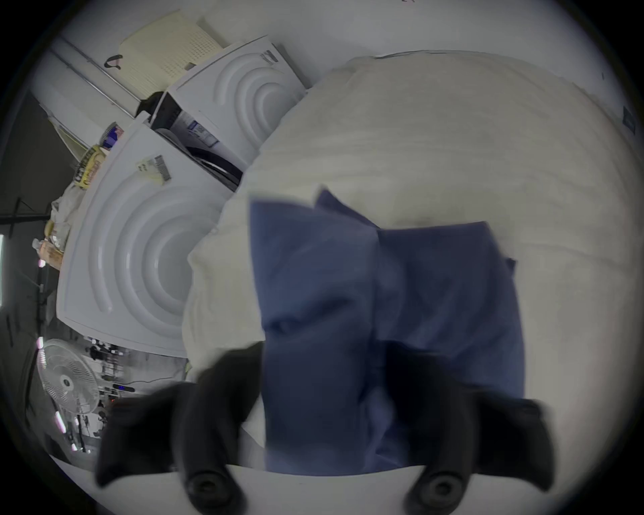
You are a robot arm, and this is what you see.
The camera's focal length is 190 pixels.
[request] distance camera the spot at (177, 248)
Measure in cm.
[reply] Approx. 41.5 centimeters
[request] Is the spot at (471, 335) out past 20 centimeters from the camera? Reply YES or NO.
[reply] NO
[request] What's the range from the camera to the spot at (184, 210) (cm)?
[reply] Approx. 41.4 centimeters
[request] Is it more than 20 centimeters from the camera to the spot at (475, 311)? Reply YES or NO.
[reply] NO
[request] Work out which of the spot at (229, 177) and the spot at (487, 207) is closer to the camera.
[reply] The spot at (487, 207)
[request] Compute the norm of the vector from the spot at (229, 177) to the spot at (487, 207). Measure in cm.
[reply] Approx. 67.4 centimeters
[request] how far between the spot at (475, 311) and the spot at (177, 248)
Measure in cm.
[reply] Approx. 59.0 centimeters
